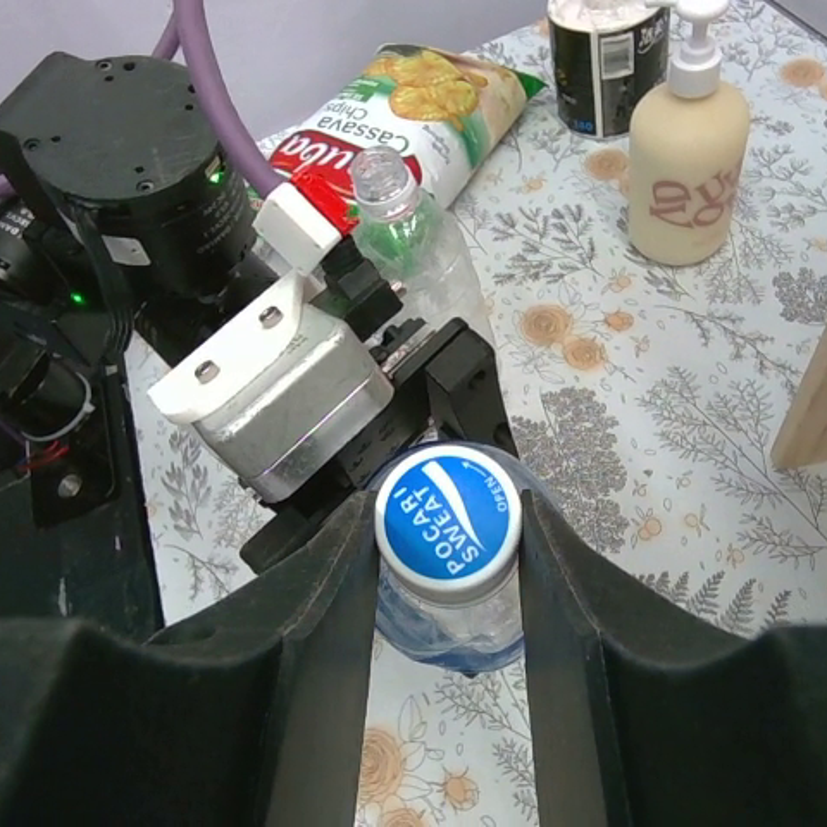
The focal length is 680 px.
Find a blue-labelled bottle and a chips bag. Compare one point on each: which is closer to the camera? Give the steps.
Blue-labelled bottle: at (447, 498), depth ≈ 13.1 cm
Chips bag: at (443, 107), depth ≈ 56.5 cm
Depths: 13.1 < 56.5
Closer: blue-labelled bottle
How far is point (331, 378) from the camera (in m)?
0.154
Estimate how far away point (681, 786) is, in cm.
5.1
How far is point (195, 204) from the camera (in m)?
0.195
